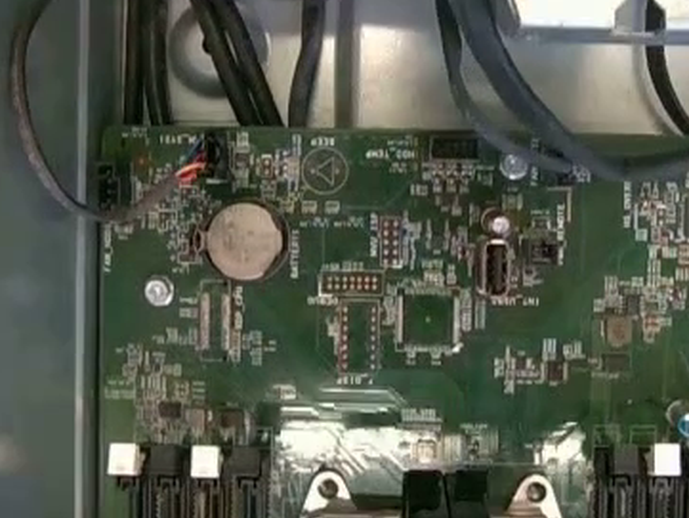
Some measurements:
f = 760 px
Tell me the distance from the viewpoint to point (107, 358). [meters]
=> 0.211 m
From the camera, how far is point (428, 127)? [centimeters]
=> 21.3 cm
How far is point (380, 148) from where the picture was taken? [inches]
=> 7.9 in
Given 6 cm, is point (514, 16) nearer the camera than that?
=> no
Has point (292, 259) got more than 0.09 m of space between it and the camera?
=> yes
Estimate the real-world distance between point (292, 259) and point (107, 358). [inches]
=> 2.2 in
